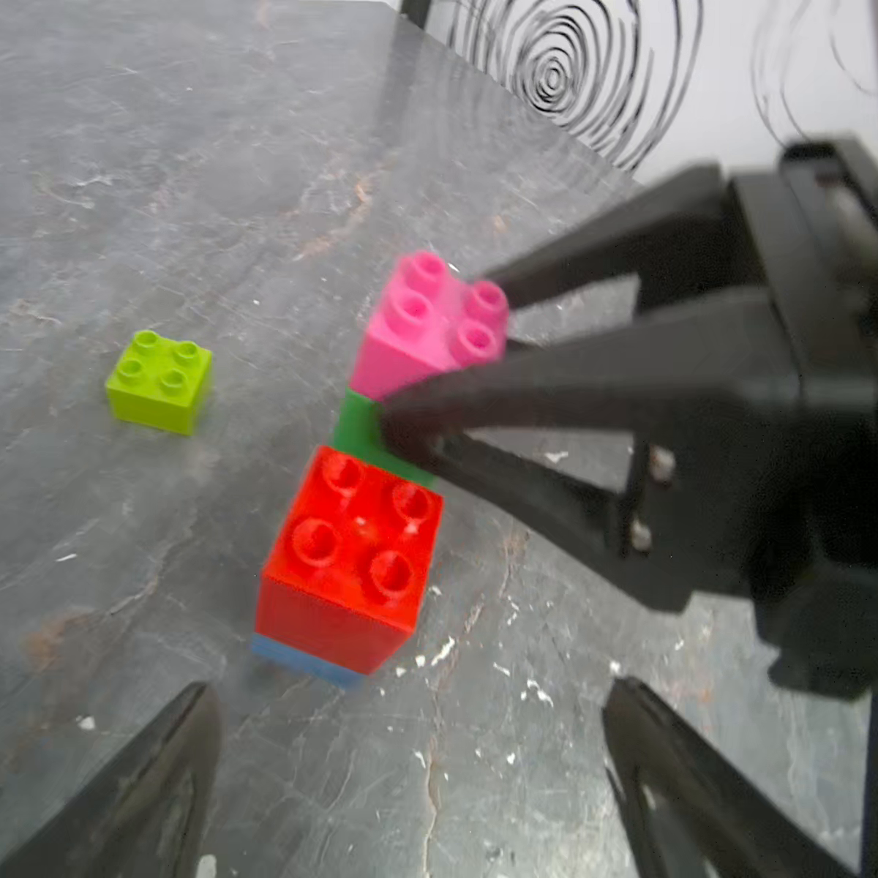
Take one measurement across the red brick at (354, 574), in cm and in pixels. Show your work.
True size: about 3.2 cm
Edge pixels: (276, 540), (421, 603)
Apparent size = sqrt((421 - 276)^2 + (603 - 540)^2) = 158 px
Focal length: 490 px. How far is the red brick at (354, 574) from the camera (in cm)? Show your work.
Depth = focal length * true size / apparent size = 490 * 3.2 / 158 = 9.9 cm
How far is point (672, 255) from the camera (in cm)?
11.3
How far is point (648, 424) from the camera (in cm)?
8.2
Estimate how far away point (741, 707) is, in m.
0.220
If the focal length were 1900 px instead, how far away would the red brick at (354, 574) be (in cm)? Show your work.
Depth = focal length * true size / apparent size = 1900 * 3.2 / 158 = 38.5 cm
